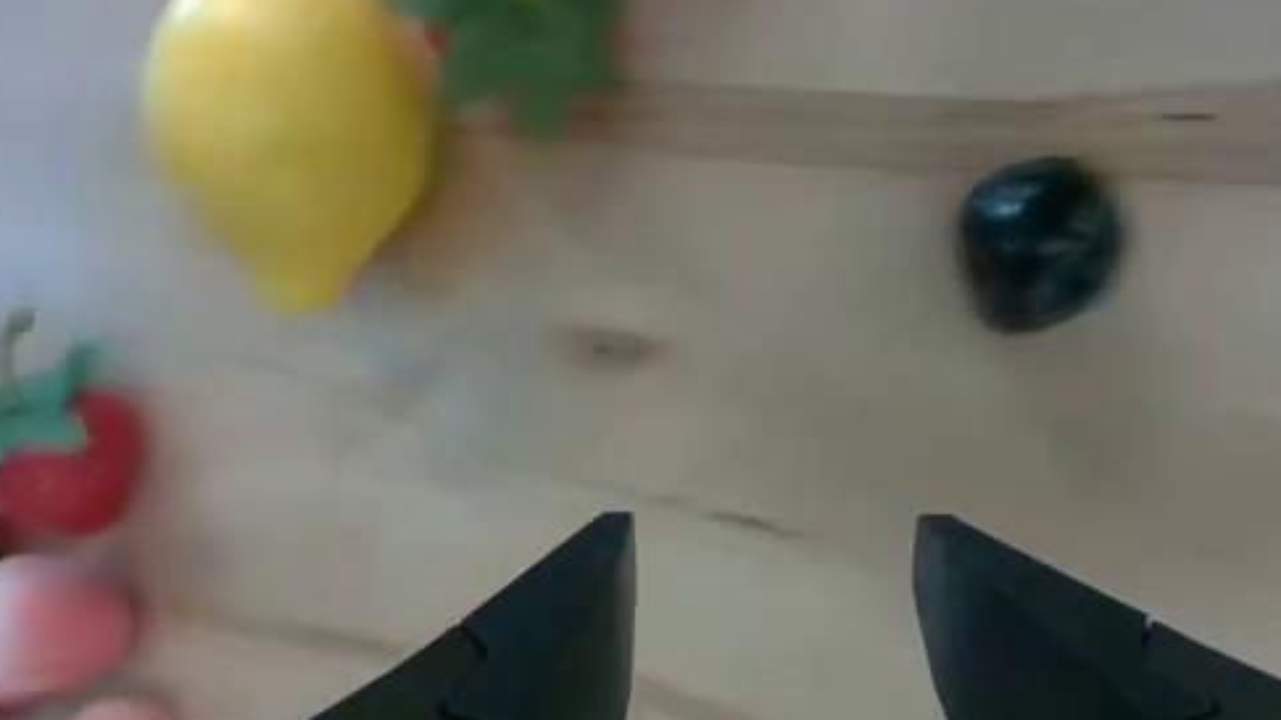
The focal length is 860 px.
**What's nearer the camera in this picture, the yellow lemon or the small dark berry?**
the small dark berry

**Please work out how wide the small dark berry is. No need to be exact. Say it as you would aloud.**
twenty-three millimetres

